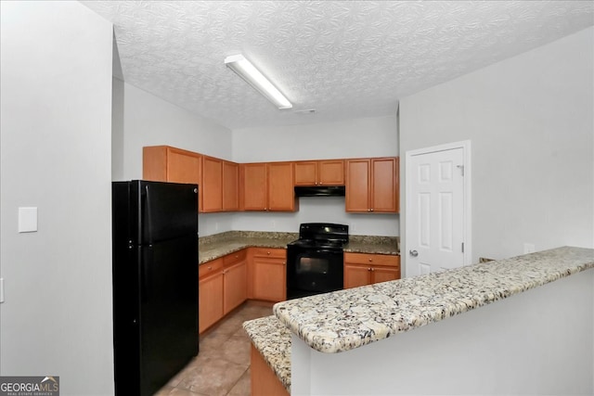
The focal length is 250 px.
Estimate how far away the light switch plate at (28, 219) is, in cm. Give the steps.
Opposite edges: (27, 206), (27, 232)
Actual size ≈ 13.2 cm
Apparent size = 232 - 206 = 26 px
Depth = focal length × actual size / apparent size = 250 × 13.2 / 26 = 126.9 cm
